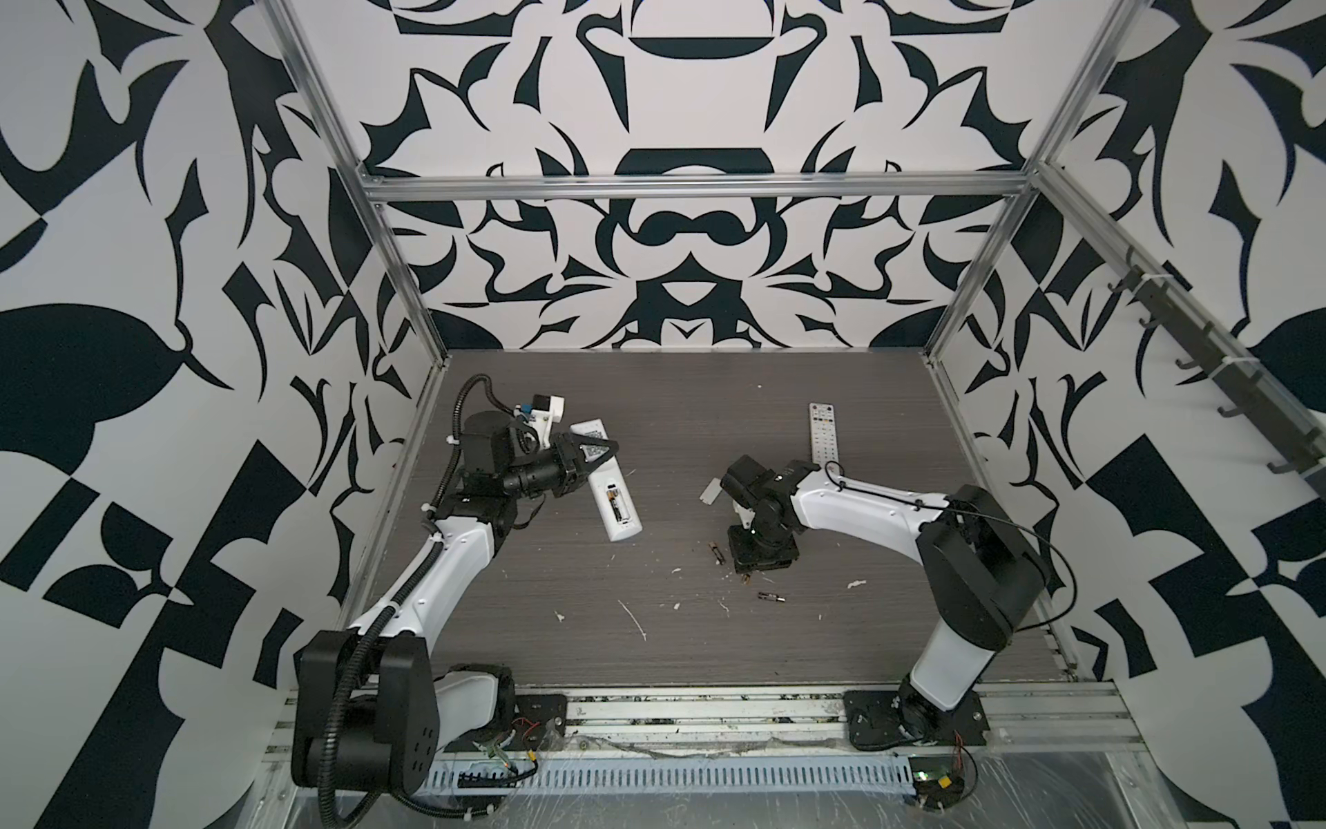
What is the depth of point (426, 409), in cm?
118.8
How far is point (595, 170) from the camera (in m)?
0.948
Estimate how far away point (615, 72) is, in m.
0.821
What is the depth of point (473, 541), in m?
0.569
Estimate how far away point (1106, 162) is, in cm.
80.6
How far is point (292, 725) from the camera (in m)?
0.410
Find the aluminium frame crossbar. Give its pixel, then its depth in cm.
(373, 186), 93.9 cm
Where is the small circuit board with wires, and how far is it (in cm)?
(938, 782), 71.0 cm
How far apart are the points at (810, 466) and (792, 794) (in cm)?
44.0
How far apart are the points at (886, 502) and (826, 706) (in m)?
0.400
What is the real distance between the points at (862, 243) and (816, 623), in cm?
73.5
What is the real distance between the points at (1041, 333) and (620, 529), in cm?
82.0
